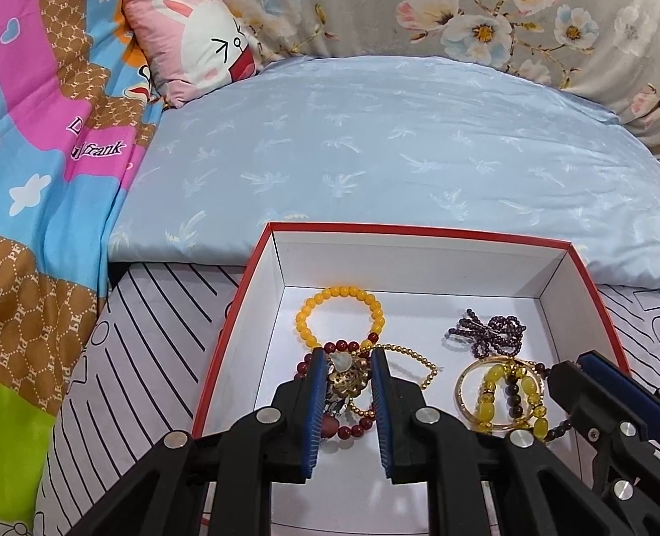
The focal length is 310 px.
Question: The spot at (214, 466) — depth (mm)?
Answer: Seen from the camera, the spot at (214, 466) lies at a depth of 64 mm.

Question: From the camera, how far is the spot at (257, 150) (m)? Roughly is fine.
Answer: The range from the camera to the spot at (257, 150) is 0.35 m.

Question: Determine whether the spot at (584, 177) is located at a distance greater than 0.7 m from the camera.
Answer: no

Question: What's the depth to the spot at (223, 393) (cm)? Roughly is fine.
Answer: From where the picture was taken, the spot at (223, 393) is about 14 cm away.

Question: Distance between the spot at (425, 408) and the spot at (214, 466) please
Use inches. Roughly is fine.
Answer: Going straight from the spot at (425, 408) to the spot at (214, 466) covers 2 in.

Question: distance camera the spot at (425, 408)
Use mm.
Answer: The camera is separated from the spot at (425, 408) by 76 mm.

